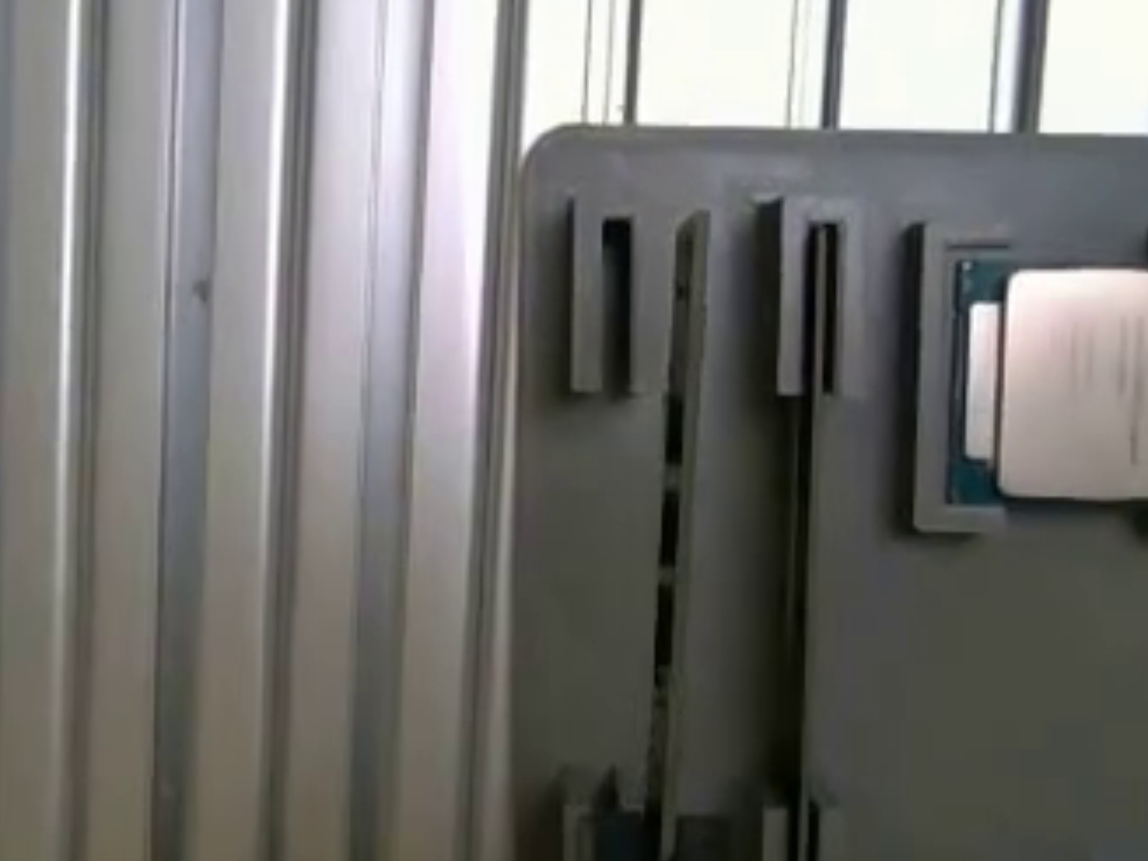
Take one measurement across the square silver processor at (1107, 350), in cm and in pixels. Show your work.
Physical size ≈ 4.2 cm
Edge pixels: (1107, 271), (1107, 498)
Apparent size = 498 - 271 = 227 px
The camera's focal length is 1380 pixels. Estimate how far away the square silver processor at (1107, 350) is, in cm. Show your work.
Depth = focal length × physical size / apparent size = 1380 × 4.2 / 227 = 25.5 cm
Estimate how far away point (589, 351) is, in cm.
24.2
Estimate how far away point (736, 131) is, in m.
0.259
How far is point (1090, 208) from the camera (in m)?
0.262
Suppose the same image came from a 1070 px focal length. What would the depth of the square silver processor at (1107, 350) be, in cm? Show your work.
Depth = focal length × physical size / apparent size = 1070 × 4.2 / 227 = 19.8 cm
